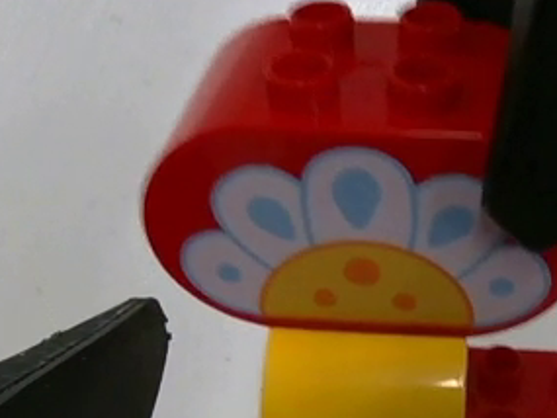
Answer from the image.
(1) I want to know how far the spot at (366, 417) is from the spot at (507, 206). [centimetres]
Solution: 4.2 cm
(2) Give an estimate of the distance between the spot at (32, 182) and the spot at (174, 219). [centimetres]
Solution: 32.4 cm
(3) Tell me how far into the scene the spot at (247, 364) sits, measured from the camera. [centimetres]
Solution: 39.4 cm
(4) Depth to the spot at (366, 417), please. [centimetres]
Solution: 11.3 cm
